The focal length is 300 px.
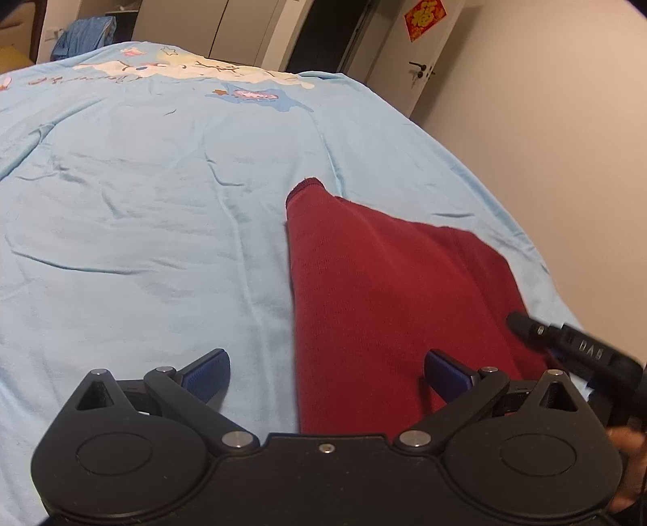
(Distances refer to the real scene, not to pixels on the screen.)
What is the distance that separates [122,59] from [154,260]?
1245 millimetres

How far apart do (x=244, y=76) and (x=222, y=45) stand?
70.60 inches

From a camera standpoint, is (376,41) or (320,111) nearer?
(320,111)

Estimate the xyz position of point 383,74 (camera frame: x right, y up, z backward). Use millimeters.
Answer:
(479, 1814, -2209)

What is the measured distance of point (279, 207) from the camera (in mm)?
278

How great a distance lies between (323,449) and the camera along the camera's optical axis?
58mm

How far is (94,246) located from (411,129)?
32.55 inches

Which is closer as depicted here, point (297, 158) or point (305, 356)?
point (305, 356)

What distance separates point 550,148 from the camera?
1201mm

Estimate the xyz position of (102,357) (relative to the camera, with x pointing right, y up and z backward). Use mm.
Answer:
(-126, -43, -129)

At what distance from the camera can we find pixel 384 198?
38.2 cm

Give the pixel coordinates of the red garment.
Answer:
(388, 300)

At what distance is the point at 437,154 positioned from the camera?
686mm

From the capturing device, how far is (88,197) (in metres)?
0.197

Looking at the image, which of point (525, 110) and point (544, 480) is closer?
point (544, 480)

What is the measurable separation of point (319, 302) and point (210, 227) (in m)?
0.125

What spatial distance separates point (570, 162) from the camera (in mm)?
1089

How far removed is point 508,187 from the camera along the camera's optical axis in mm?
1502

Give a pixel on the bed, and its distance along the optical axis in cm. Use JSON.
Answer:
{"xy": [142, 211], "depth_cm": 21.5}
